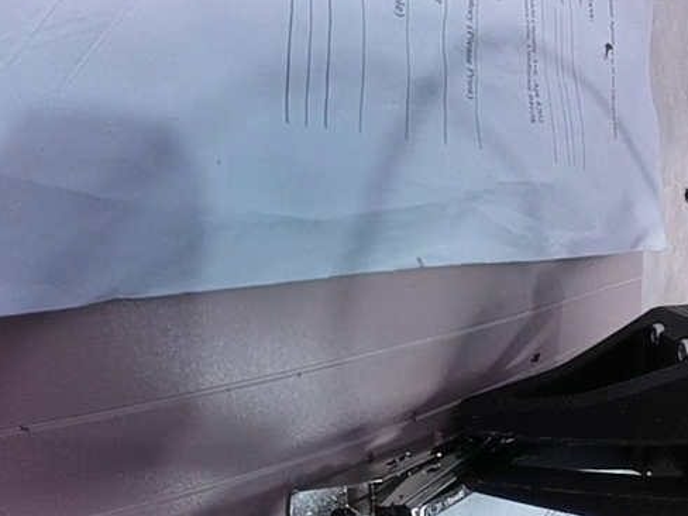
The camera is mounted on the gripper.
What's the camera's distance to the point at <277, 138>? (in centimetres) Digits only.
11.4

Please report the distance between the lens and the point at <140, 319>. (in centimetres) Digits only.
9.7

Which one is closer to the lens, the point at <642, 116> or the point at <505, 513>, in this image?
point at <505, 513>

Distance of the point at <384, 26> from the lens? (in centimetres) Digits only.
13.1

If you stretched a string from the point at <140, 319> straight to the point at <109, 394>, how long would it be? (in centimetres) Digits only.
1.7

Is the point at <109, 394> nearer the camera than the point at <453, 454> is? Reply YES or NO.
YES

